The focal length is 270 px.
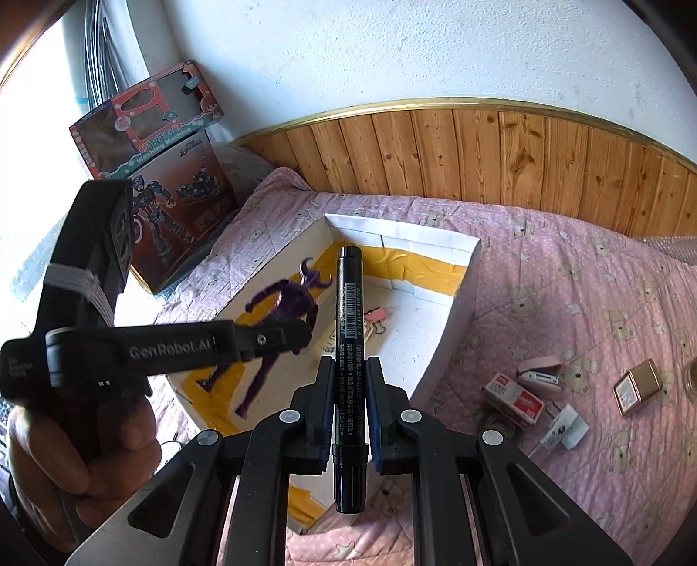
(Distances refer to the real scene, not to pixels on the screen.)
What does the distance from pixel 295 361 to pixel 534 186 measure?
54.6 centimetres

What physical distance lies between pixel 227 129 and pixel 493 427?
103.9 centimetres

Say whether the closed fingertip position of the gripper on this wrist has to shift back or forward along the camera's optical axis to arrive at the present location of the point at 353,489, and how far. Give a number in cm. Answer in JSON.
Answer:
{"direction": "back", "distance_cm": 3.8}

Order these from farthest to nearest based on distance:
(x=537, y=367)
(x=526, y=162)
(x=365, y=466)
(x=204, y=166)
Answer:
1. (x=204, y=166)
2. (x=526, y=162)
3. (x=537, y=367)
4. (x=365, y=466)

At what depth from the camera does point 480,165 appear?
1.481 feet

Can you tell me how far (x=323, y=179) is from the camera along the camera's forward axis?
70.6 centimetres

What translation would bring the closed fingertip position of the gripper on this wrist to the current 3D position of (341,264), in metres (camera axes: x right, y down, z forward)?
(-0.005, -0.053, 0.012)

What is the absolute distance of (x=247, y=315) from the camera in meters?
0.31

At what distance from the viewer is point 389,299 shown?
390 mm

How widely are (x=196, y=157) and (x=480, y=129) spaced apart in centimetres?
79.2

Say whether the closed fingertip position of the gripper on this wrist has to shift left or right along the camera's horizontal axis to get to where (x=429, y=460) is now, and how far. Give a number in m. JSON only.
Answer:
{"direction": "right", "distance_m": 0.021}

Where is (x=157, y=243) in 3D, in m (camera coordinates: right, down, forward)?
(-0.556, -0.152, 0.626)

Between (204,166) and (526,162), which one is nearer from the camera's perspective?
(526,162)

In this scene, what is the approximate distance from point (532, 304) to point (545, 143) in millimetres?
314

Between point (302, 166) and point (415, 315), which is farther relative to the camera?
point (302, 166)

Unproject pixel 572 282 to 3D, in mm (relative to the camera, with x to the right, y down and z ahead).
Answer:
(348, -20, 308)

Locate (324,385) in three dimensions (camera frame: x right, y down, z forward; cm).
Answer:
(-0.9, 3.4, 9.7)

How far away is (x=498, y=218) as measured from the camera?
1.468ft

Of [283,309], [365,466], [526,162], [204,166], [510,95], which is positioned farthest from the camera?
[204,166]

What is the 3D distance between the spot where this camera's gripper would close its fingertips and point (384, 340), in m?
0.22

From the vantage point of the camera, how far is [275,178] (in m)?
0.71

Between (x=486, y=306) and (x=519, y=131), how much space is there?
344mm

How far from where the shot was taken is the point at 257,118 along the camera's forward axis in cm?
64.4

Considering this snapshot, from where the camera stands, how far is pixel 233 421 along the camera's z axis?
0.993 feet

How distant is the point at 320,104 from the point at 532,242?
55.9 centimetres

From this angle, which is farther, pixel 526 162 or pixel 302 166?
pixel 302 166

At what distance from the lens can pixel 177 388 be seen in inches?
9.10
